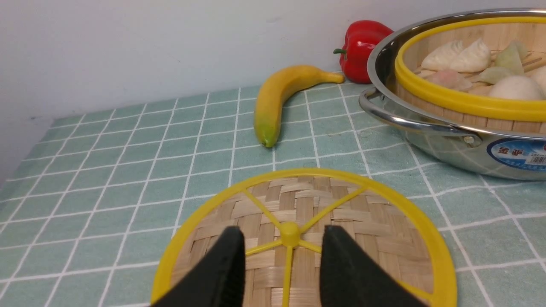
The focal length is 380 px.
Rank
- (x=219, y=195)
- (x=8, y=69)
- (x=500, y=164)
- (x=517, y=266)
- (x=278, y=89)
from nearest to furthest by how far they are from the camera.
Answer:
(x=517, y=266) → (x=500, y=164) → (x=219, y=195) → (x=278, y=89) → (x=8, y=69)

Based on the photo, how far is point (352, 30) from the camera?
0.501 meters

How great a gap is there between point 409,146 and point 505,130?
0.107m

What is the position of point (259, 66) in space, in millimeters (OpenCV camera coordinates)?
(-22, -136, 568)

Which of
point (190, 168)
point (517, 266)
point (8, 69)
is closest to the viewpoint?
point (517, 266)

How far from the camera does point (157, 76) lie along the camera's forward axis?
22.52 inches

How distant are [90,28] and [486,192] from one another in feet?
1.683

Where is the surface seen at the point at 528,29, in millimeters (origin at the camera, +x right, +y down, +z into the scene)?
(289, -147, 439)

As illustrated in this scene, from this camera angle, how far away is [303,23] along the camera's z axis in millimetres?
532

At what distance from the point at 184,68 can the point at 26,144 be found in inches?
11.87

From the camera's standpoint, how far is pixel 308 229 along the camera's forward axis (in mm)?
283

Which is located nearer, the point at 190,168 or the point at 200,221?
the point at 200,221

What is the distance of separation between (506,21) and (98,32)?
514 millimetres

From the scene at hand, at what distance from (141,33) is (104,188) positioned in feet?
0.751

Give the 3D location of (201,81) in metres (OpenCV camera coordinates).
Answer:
(-0.110, -0.115, 0.579)

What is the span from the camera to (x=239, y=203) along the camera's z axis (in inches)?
13.19

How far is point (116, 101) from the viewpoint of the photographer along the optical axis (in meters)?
0.594

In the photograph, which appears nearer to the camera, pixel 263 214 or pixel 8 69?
pixel 263 214

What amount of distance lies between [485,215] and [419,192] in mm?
55

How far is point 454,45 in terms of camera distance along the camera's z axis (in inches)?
17.46

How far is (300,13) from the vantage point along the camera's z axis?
0.524m

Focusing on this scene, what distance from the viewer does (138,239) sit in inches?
13.97

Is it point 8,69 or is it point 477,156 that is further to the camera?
point 8,69
